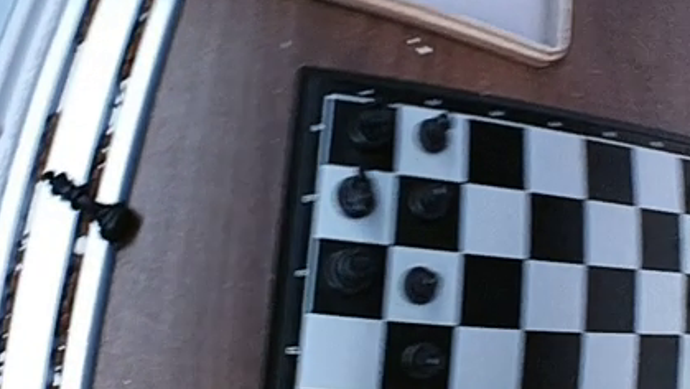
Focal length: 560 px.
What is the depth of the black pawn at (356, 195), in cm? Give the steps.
Actual span ≈ 1.8 cm
Edge pixels: (348, 178), (367, 216)
Apparent span = √((367 - 348)² + (216 - 178)²) = 42 px
Distance = focal length × actual span / apparent span = 560 × 1.8 / 42 = 24.0 cm
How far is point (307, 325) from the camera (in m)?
0.222
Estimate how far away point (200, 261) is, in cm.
24.1
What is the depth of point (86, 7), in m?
0.263
